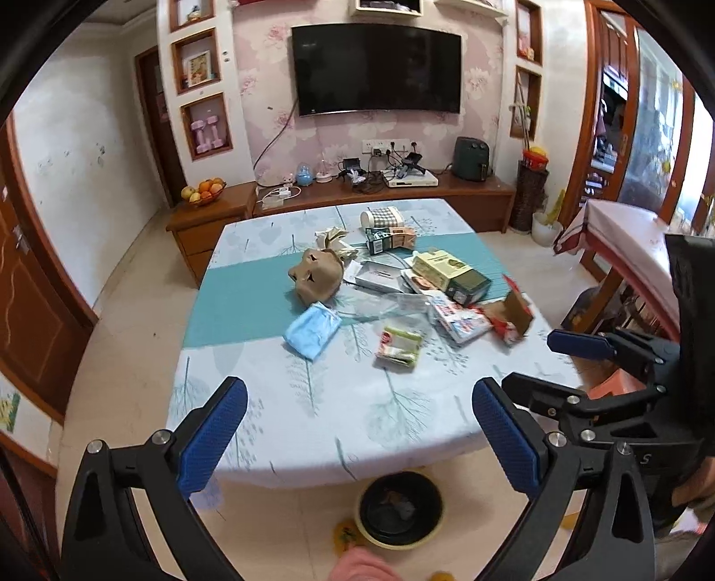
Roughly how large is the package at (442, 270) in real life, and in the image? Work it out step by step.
True size ≈ 14.1 cm
Endpoints: (416, 253), (482, 297)
Size in the image = sqrt((482 - 416)^2 + (297 - 253)^2) = 79 px
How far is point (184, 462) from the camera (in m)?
0.06
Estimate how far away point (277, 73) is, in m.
1.17
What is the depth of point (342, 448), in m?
0.31
